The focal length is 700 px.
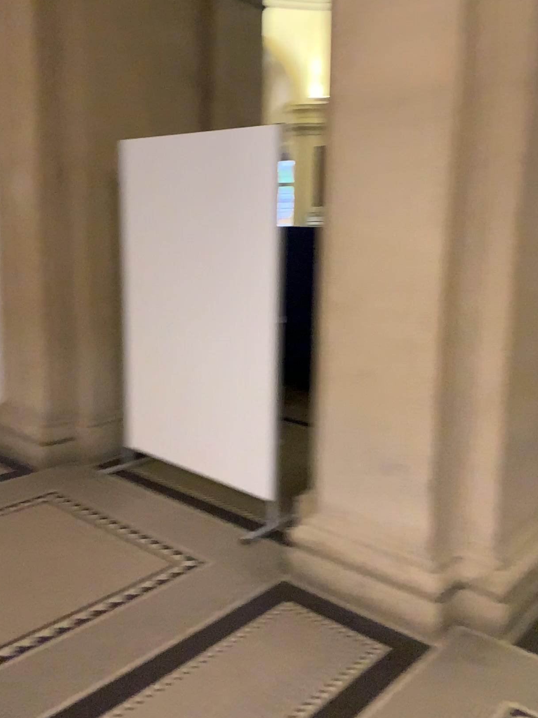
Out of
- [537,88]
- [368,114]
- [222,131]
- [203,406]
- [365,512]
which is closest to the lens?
[537,88]

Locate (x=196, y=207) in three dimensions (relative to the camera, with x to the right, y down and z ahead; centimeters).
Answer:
(-37, -78, 359)

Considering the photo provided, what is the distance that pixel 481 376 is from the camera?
8.54 feet

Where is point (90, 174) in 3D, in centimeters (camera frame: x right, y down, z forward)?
(-107, -110, 419)

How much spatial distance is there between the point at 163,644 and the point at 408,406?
1231 millimetres

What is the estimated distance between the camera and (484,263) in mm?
2537

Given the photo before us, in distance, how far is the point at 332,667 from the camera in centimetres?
241

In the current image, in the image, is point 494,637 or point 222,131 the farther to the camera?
point 222,131

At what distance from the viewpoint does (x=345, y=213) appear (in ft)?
8.96

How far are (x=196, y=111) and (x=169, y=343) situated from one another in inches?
72.8

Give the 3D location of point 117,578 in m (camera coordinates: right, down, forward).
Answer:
(-0.63, 0.92, 2.99)

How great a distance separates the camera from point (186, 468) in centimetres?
395

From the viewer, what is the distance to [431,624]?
2634mm

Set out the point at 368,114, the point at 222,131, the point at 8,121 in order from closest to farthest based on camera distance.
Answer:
the point at 368,114 → the point at 222,131 → the point at 8,121

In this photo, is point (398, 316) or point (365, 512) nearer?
point (398, 316)

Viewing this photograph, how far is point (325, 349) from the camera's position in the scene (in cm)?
291

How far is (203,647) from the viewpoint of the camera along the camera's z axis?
252 cm

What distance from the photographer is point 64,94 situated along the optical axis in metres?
4.06

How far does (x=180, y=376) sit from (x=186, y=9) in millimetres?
2490

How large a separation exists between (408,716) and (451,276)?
1.46 metres

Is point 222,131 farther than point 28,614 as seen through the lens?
Yes

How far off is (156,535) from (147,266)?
146cm

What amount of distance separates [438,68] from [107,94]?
242cm
